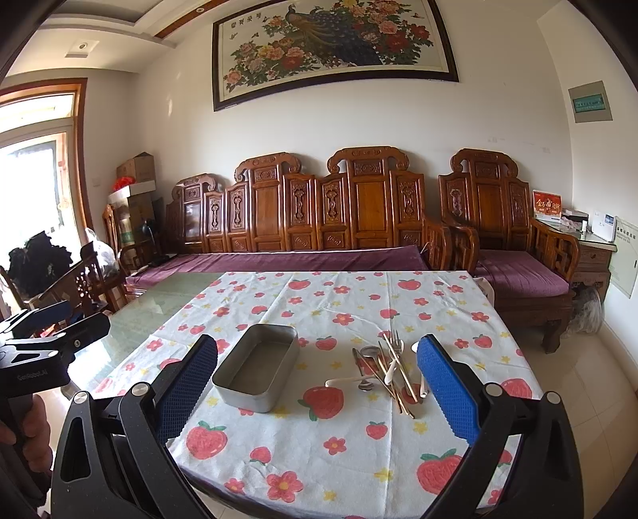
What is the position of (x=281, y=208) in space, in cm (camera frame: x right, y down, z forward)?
(-24.5, -41.4, 163.6)

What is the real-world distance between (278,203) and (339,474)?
1593 mm

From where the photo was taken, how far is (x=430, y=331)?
0.548 m

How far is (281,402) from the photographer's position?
408 mm

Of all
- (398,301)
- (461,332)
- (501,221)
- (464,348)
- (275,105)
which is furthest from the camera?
(275,105)

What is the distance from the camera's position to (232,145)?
163.5 centimetres

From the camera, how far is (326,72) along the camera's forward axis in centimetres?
127.3

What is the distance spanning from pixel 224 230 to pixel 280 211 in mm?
489

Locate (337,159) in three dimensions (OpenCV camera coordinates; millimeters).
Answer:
(129, -707, 1474)

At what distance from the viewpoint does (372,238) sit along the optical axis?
4.959 feet

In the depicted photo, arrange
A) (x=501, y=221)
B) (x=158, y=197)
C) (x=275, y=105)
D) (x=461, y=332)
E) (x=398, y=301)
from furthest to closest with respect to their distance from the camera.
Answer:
(x=158, y=197), (x=275, y=105), (x=501, y=221), (x=398, y=301), (x=461, y=332)

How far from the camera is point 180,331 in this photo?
64.3 centimetres

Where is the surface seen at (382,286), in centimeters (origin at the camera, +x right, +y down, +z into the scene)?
(21.7, 5.8, 80.0)

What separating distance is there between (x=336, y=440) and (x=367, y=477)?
0.282 feet

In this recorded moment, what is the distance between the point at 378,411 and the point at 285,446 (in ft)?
0.551

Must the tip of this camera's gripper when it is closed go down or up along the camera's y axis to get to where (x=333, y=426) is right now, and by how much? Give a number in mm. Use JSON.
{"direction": "down", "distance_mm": 225}

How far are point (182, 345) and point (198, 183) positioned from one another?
1623 millimetres

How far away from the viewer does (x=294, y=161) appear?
60.73 inches

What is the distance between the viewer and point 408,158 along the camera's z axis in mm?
1395

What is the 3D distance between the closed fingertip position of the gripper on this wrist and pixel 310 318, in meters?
0.548

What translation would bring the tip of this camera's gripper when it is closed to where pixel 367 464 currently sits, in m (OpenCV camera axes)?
(0.072, 0.251, 0.144)

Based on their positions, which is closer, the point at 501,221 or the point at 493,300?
the point at 493,300

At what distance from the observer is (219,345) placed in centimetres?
57.7

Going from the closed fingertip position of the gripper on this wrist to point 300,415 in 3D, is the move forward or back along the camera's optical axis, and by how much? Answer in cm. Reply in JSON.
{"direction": "forward", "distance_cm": 24.8}

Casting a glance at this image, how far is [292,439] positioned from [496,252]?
149.3 centimetres

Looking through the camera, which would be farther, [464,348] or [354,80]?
[354,80]

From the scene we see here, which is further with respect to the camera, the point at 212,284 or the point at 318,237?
the point at 318,237
